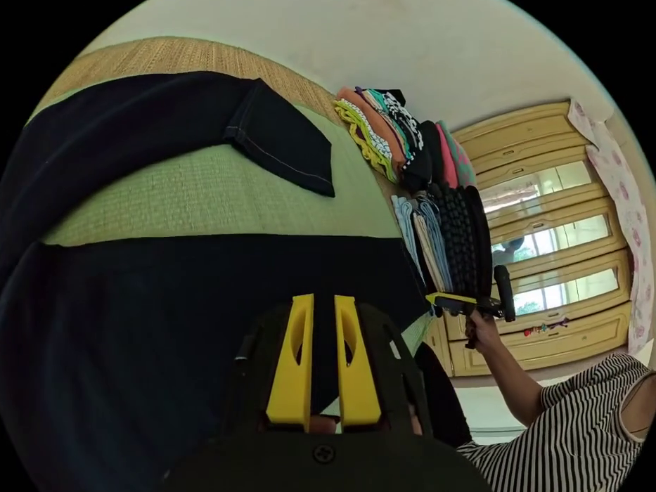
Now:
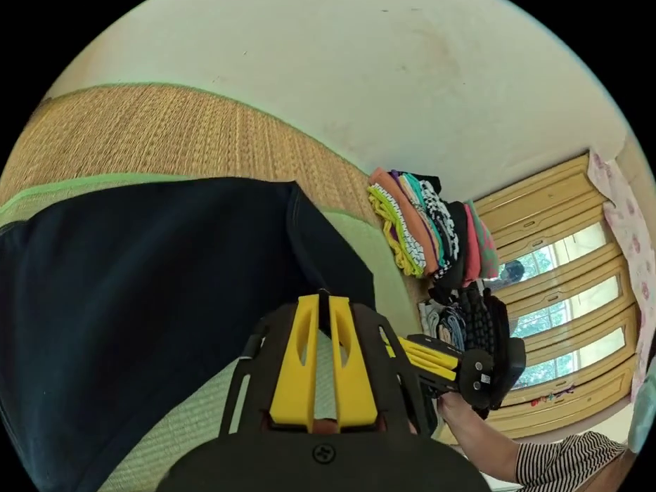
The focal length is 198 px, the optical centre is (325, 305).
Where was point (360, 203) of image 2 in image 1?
[325, 109]
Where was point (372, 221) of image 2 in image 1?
[337, 122]
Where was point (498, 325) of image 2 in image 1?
[472, 206]
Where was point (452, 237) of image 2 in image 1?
[416, 133]
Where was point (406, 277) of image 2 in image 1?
[375, 171]
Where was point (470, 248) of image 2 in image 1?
[445, 161]
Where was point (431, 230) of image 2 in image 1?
[395, 129]
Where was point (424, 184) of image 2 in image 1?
[386, 95]
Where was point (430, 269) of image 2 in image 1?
[397, 159]
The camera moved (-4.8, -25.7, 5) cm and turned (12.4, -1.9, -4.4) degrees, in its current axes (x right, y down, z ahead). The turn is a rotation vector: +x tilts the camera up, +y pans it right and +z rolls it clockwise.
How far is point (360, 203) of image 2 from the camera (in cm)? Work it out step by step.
Match in image 1: (325, 109)
Lens distortion: too large to triangulate
Depth: about 61.4 cm
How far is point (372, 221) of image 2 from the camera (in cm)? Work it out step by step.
Match in image 1: (337, 122)
Lens distortion: too large to triangulate
Depth: about 63.7 cm
